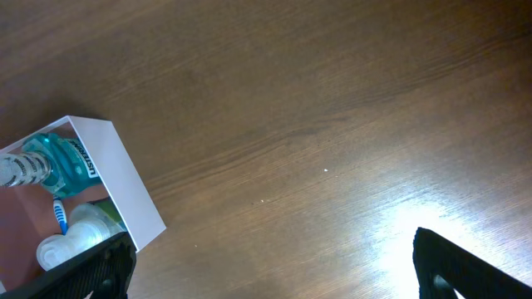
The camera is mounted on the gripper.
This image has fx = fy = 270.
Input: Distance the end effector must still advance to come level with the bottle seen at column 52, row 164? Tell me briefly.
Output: 18cm more.
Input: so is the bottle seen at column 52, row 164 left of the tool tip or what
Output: Yes
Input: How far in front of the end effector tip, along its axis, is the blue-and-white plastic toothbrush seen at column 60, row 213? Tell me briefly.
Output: About 21cm.
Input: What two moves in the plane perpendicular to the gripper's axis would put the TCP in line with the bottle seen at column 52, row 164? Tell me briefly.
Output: The gripper should go 23cm left and 6cm down.
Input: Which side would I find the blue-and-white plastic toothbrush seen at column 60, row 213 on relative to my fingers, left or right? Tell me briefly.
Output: Left.
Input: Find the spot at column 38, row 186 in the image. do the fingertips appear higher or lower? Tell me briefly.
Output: The fingertips are lower in the image.
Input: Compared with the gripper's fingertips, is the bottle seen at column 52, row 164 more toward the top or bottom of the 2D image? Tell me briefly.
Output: The bottle seen at column 52, row 164 is nearer the top of the 2D image than the gripper's fingertips.
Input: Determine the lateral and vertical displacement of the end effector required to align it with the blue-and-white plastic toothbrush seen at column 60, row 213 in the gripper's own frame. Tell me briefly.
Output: Shift 26cm left and 15cm down.
